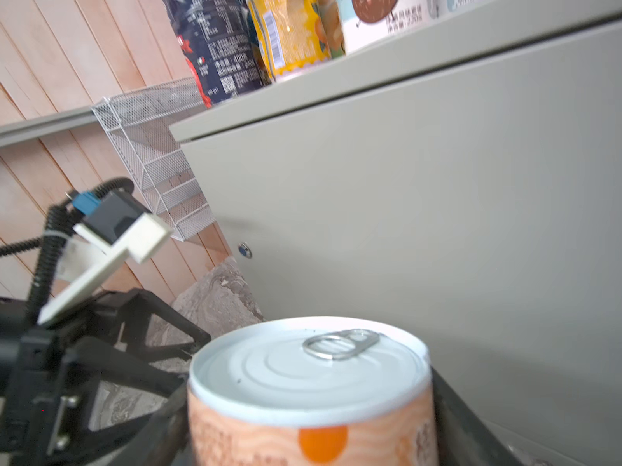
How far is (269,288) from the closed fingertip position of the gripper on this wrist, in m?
0.314

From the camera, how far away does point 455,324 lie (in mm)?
225

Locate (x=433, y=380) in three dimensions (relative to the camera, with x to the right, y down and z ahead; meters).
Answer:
(0.038, 0.043, 0.082)

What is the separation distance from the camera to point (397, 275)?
0.235 meters

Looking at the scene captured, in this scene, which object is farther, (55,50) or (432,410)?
(55,50)

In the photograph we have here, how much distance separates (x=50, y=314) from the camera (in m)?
0.164

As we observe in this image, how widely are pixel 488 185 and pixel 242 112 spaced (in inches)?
8.12

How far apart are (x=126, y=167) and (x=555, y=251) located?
72.3cm

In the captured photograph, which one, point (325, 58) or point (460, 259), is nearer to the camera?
point (460, 259)

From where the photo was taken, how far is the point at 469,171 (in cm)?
15.7

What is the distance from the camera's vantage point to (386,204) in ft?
0.666

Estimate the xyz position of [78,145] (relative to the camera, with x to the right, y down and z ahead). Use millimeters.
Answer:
(-496, -177, 550)

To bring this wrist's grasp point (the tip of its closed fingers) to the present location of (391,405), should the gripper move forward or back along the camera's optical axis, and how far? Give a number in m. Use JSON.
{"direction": "back", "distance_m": 0.039}

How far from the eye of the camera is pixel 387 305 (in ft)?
0.861

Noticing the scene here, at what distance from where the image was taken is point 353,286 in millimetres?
278

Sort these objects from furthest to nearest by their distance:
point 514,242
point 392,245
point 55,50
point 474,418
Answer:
point 55,50 → point 392,245 → point 514,242 → point 474,418

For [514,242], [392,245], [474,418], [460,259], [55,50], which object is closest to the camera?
[474,418]

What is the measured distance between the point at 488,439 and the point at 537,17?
0.498 ft

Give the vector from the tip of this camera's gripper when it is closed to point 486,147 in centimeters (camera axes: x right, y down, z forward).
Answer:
(10.0, -9.4, 5.1)

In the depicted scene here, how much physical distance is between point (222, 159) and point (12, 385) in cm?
23.0

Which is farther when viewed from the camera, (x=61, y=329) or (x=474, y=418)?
(x=61, y=329)

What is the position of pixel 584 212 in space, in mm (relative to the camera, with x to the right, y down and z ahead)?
(142, -10, 136)

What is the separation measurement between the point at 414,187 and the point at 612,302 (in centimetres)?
12.3

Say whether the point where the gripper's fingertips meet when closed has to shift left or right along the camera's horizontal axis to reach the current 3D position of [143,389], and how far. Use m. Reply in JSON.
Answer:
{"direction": "left", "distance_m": 0.098}

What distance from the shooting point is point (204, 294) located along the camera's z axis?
0.648 m

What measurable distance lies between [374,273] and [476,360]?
11.2cm

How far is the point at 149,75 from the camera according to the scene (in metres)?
0.627
